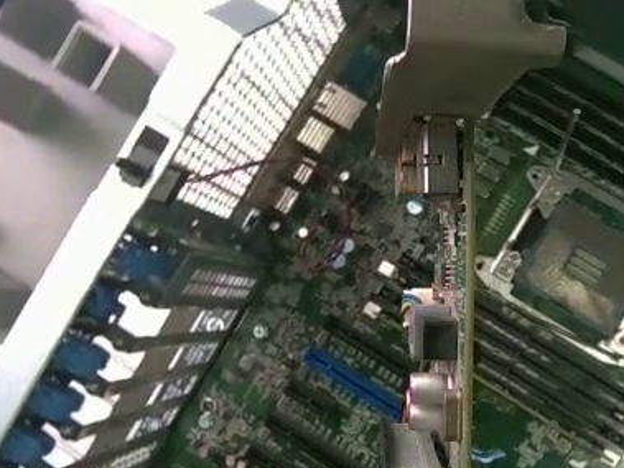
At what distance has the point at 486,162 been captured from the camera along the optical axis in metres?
0.34

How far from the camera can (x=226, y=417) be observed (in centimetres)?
35.6

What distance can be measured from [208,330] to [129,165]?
132 millimetres

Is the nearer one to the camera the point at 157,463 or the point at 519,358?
the point at 519,358

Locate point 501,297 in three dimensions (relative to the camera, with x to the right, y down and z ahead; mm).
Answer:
(99, 33, 330)

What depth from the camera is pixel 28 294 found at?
402mm

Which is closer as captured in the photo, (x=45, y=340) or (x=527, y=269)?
(x=45, y=340)

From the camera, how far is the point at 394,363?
33.6 centimetres

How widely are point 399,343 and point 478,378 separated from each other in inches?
1.78

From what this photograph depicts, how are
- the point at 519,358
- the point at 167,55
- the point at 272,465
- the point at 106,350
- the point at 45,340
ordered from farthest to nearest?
the point at 167,55 > the point at 272,465 > the point at 519,358 > the point at 106,350 > the point at 45,340

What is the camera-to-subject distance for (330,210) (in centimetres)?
35.6

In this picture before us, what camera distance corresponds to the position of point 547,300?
32.5cm

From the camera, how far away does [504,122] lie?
1.123 feet

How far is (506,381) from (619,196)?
0.370 ft

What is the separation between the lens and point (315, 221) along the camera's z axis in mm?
357

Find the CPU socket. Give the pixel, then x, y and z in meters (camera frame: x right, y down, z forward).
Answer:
[586,266], at (0.142, 0.016, 0.322)

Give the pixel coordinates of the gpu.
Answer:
(458, 373)

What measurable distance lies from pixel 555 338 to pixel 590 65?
0.473 ft

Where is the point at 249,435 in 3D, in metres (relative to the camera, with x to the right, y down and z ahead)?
(-0.034, 0.110, 0.352)
